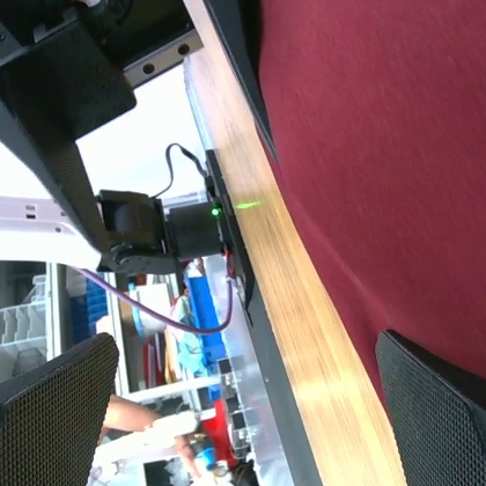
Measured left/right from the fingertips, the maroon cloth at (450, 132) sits 5cm to the right.
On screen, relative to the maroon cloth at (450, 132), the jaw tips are lower.
